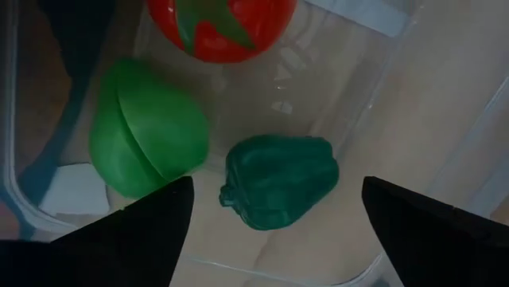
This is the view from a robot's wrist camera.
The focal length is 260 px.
width across the dark green pepper at (278, 181) - 5.4 cm.
the dark green pepper at (278, 181) compared to the red tomato at (219, 26), nearer - The red tomato.
